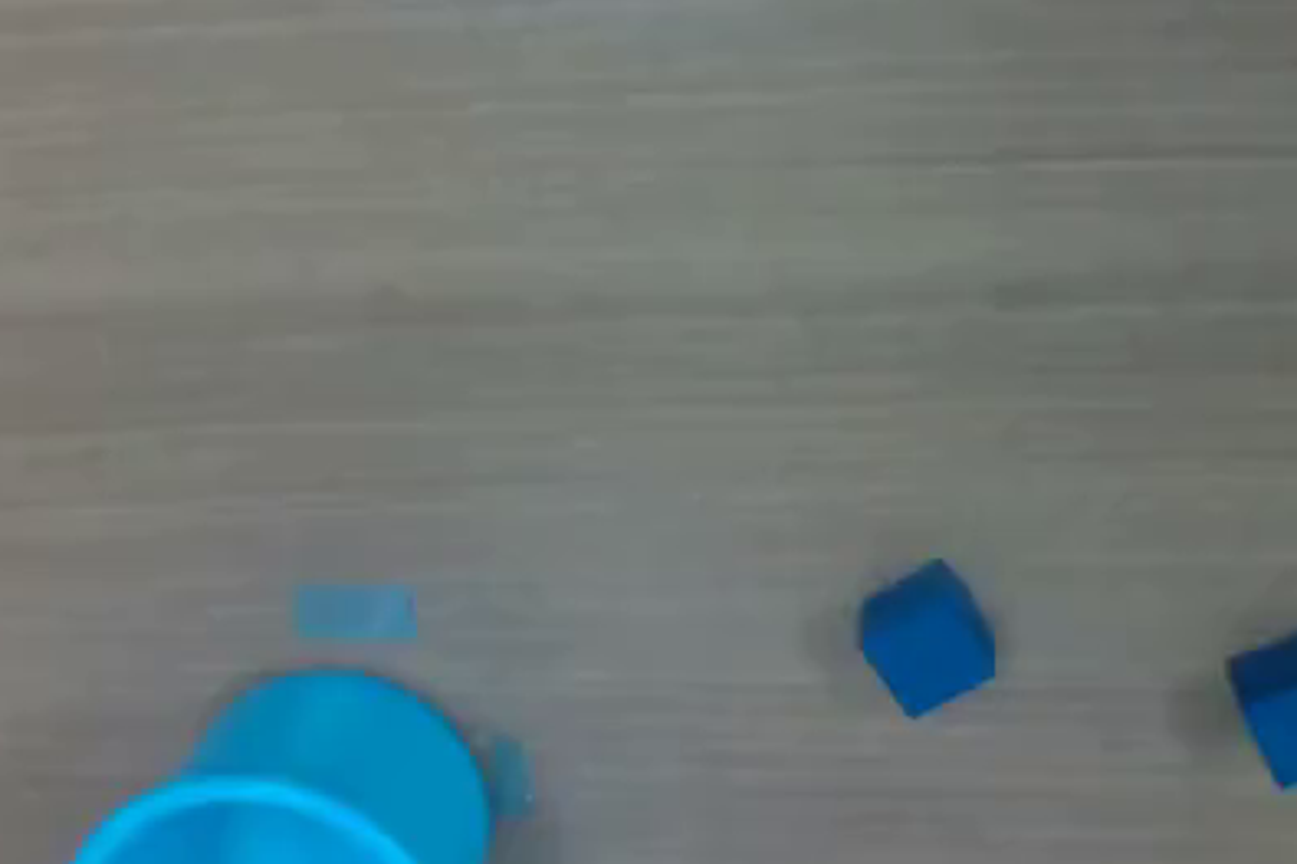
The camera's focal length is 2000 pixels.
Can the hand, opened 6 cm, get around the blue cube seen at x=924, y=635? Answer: yes
